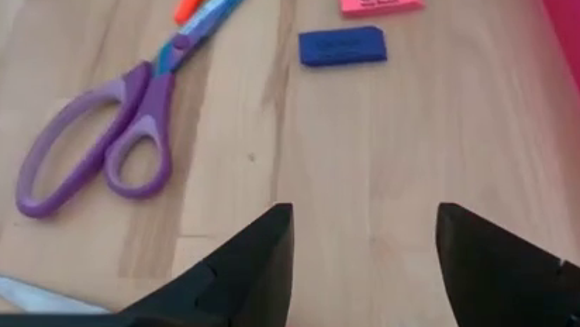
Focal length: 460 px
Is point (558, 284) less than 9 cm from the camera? Yes
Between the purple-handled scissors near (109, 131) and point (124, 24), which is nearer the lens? The purple-handled scissors near (109, 131).
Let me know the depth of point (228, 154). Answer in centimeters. Close to 24.4 cm.
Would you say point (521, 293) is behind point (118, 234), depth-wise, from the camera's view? No
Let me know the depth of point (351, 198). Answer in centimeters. Looks like 22.5 cm.
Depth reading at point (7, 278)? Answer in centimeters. Depth: 23.4 cm.
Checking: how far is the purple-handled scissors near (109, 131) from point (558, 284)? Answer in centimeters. About 23.3 cm, straight-line.
